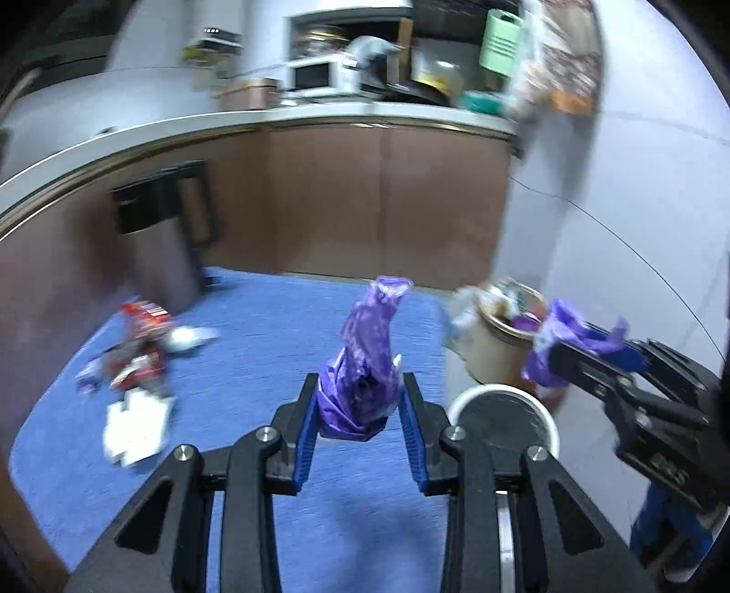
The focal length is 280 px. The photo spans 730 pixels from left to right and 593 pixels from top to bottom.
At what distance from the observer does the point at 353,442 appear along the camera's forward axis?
249 mm

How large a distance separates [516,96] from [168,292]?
3.086 ft

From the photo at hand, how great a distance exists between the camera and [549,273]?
78.9cm

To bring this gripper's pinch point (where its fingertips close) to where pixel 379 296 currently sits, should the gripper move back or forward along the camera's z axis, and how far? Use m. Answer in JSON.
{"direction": "back", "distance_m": 0.022}

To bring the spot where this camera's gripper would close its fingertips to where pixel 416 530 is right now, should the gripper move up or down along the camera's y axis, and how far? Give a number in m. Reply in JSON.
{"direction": "down", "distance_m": 0.151}

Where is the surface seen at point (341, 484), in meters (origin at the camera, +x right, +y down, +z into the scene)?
(-0.017, 0.157, 0.213)

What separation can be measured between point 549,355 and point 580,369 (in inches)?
0.85

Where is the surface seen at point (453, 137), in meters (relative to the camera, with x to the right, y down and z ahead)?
(0.308, -0.565, 0.775)

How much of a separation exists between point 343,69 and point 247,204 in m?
0.898

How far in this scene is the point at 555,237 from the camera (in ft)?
2.390

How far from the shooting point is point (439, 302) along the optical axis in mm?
436

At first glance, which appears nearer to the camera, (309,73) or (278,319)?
(278,319)

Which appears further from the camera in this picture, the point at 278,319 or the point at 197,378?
the point at 278,319

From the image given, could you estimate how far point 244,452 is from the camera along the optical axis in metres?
0.069

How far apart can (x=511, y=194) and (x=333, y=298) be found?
78.4 cm

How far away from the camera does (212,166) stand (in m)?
0.642

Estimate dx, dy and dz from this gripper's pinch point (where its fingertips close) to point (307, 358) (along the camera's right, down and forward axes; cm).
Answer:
(-6.6, 2.9, 20.9)

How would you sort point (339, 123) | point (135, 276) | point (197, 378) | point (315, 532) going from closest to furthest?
point (315, 532) → point (197, 378) → point (135, 276) → point (339, 123)

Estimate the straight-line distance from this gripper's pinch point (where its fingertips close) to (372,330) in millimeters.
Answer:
37

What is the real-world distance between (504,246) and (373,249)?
506 mm

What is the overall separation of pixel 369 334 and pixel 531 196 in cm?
83.9

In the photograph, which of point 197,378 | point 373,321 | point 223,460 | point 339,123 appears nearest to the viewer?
point 223,460

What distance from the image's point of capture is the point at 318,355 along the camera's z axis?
0.345 m

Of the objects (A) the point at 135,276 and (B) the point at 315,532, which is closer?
(B) the point at 315,532

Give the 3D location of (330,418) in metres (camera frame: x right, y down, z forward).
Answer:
(-0.013, 0.045, 0.108)

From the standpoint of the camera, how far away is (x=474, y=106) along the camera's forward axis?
71.1 centimetres

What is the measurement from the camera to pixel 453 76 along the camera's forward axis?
37.62 inches
